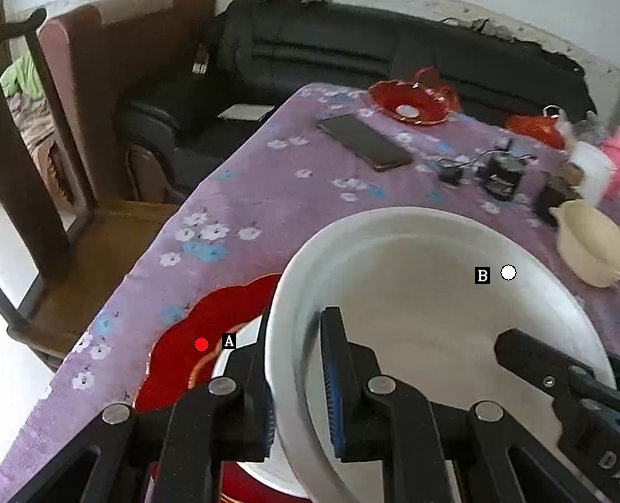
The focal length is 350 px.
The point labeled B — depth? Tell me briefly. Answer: Roughly 13.9 cm.
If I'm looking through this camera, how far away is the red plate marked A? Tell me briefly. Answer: I'd estimate 22.9 cm.
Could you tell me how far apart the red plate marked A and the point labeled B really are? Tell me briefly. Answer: Looks like 19.5 cm.
